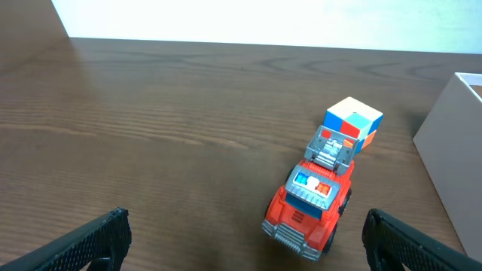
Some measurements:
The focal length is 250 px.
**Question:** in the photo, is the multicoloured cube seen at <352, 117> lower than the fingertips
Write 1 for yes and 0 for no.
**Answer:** 0

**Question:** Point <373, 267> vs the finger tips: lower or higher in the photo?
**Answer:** lower

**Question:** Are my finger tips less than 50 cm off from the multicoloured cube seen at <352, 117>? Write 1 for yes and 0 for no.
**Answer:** 1

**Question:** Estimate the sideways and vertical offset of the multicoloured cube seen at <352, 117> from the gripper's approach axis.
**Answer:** 13.2 cm to the right and 3.7 cm down

